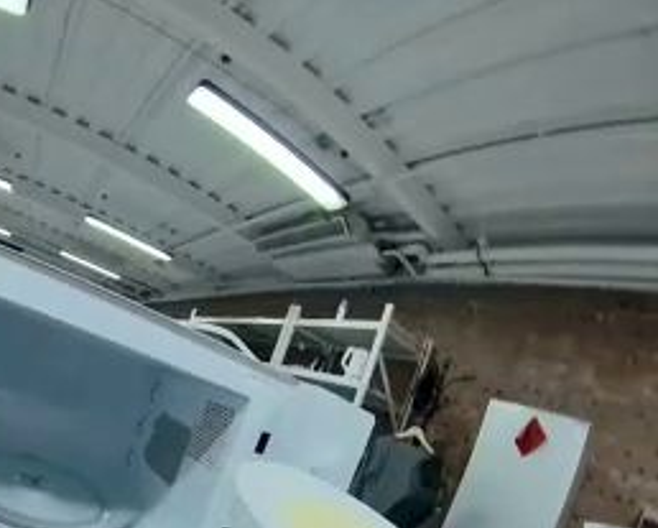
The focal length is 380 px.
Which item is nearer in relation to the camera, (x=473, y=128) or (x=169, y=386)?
(x=169, y=386)

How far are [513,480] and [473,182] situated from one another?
1.875 metres

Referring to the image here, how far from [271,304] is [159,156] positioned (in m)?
1.966

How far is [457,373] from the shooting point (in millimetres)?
2892

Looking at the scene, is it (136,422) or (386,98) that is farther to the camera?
(386,98)

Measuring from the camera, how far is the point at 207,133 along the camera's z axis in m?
3.076

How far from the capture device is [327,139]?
9.373 ft

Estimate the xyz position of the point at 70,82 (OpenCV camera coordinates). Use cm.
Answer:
(-182.0, -157.3, 262.7)

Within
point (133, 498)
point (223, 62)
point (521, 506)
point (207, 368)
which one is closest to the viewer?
point (207, 368)

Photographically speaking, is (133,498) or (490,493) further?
(490,493)

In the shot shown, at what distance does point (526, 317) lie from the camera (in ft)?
9.265

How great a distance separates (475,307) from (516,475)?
151.9 cm

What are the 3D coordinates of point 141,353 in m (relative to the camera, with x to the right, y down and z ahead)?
(-0.140, 0.063, 0.265)

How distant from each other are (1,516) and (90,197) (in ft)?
15.443

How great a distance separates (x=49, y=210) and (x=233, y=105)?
3085 mm

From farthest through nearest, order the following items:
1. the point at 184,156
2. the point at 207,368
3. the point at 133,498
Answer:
the point at 184,156 → the point at 133,498 → the point at 207,368

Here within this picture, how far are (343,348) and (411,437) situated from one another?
1.166m

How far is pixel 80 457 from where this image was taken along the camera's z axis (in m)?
0.408

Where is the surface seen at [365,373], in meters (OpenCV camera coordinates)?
(0.271, 0.714, 2.634)

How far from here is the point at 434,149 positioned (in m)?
2.702

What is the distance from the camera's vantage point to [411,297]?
139.29 inches

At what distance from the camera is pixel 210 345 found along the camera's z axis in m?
0.305

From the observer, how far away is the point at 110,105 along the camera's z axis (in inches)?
113.18
